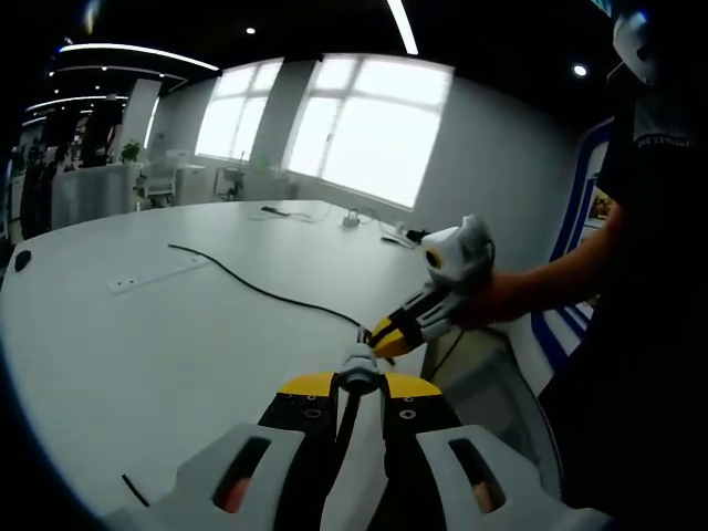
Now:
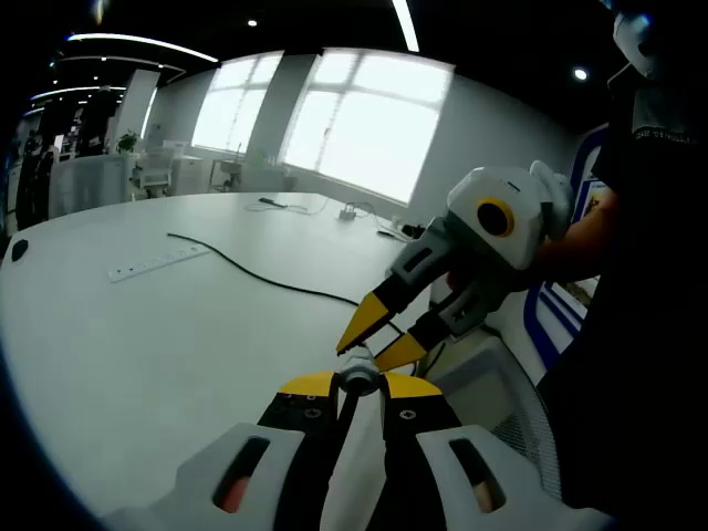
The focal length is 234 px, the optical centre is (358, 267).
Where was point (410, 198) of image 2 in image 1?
[415, 203]
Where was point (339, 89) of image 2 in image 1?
[339, 94]
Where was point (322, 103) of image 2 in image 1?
[324, 109]
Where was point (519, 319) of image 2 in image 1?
[527, 323]
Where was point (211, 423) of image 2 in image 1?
[209, 435]
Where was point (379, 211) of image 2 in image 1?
[384, 217]
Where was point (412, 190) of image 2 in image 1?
[415, 195]
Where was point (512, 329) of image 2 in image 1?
[520, 333]
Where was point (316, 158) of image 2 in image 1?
[320, 165]
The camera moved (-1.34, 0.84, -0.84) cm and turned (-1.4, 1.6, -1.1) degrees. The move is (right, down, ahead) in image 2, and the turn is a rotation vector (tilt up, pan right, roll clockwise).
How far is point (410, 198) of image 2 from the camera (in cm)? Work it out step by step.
In image 1: (415, 203)
Lens distortion: small
Without the rotation = (415, 203) rotated by (1.4, -1.6, 1.1) degrees = (410, 198)
Shift in x = 410 − 410 = 0 px, too small to triangulate
Estimated depth ≈ 236.3 cm
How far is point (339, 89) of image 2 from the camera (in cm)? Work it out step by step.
In image 1: (339, 94)
Lens distortion: too large to triangulate
Estimated depth ≈ 232.9 cm
